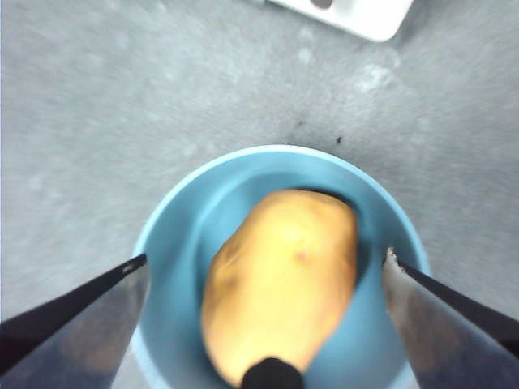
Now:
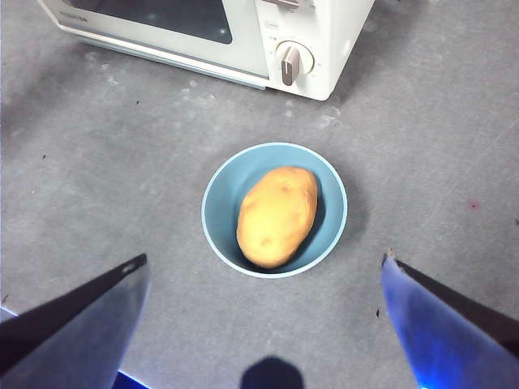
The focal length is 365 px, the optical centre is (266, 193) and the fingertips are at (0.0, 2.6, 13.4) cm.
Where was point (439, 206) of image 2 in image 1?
out of view
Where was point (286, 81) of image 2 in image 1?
[319, 2]
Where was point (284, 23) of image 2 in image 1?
out of view
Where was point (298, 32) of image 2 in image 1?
out of view
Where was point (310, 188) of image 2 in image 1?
[350, 248]
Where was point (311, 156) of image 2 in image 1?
[348, 174]
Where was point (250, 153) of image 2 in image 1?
[229, 160]
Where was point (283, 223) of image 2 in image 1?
[297, 332]
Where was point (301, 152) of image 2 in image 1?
[329, 166]
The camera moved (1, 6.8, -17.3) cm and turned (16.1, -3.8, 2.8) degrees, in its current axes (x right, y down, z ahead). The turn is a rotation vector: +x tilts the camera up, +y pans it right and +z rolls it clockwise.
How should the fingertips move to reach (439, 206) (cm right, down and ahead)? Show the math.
In image 1: out of view, so can't triangulate
Depth ≈ 33.9 cm
Right of the camera = (x - centre x) * depth / focal length = (439 - 266) * 33.9 / 365 = 16.1 cm
Down from the camera = (y - centre y) * depth / focal length = (206 - 193) * 33.9 / 365 = 1.2 cm
From the fingertips = (right, down, depth) - fingertips = (16.1, 1.2, 33.9) - (0.0, 2.6, 13.4) = (16.1, -1.4, 20.5) cm
If I closed now, would that point be between the fingertips? no
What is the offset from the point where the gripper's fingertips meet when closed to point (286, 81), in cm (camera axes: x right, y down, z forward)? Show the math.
In image 1: (319, 2)
Lens distortion: small
Corrected for the turn = (319, 2) rotated by (-16.1, 3.8, -2.8) degrees = (331, 115)
Parallax in x = 331 - 286 = 45 px
Pixels from centre = 331 - 266 = 65 px
Depth = (focal length * move right - pixels from centre * move ahead) / parallax = (365 * 1 - 65 * (-17.3)) / 45 = (365 - (-1124.5)) / 45 = 1489.5 / 45 = 33.1 cm
Right of the camera = (x - centre x) * depth / focal length = (286 - 266) * 33.1 / 365 = 1.8 cm
Down from the camera = (y - centre y) * depth / focal length = (81 - 193) * 33.1 / 365 = -10.2 cm
From the fingertips = (right, down, depth) - fingertips = (1.8, -10.2, 33.1) - (0.0, 2.6, 13.4) = (1.8, -12.8, 19.7) cm
If I closed now, would that point be between the fingertips? no
